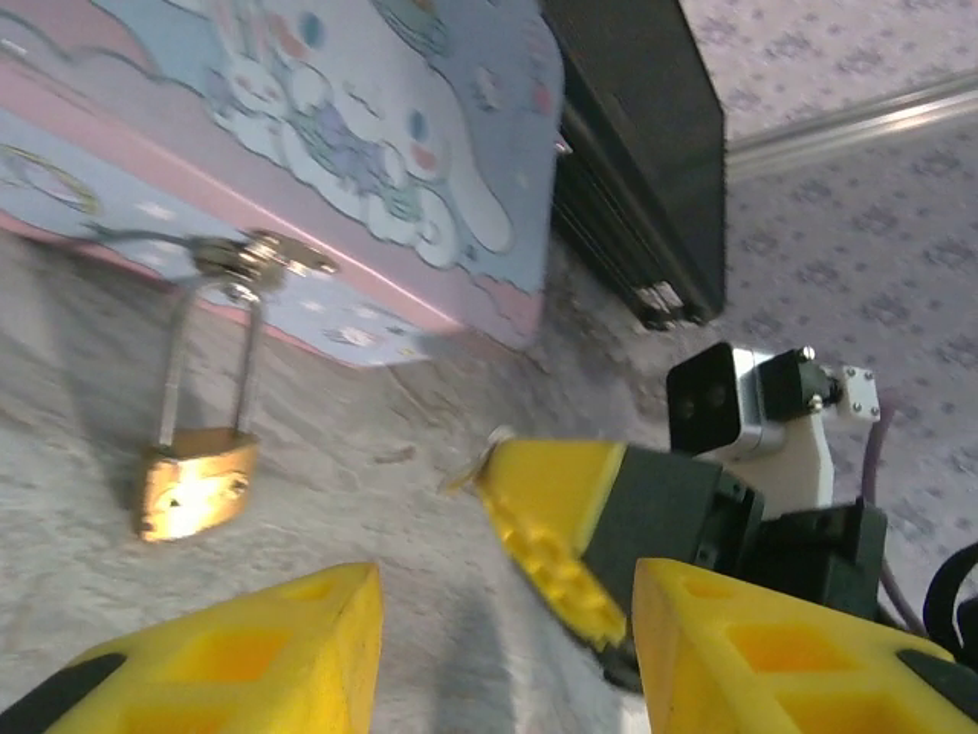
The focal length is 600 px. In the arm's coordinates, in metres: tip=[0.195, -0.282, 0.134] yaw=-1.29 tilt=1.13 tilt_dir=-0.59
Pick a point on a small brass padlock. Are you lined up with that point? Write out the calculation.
Small brass padlock: pixel (194, 487)
Spot straight below the gripper: (118, 543)
Gap right in the picture ≈ 0.009 m
Gap up in the picture ≈ 0.015 m
Picture right, in the arm's axes = (cos(yaw), sin(yaw)) = (cos(-1.29), sin(-1.29)) = (0.277, -0.961)
Picture up, in the arm's axes = (-sin(yaw), cos(yaw)) = (0.961, 0.277)
Move = gap right · picture right + gap up · picture up = 0.009 · (0.277, -0.961) + 0.015 · (0.961, 0.277) = (0.017, -0.004) m
Goal = tip + move = (0.195, -0.282) + (0.017, -0.004) = (0.212, -0.286) m
Distance to move = √(0.017² + (-0.004)²) = 0.017 m
Lined up (within 0.02 m)? 0.017 < 0.02, so yes
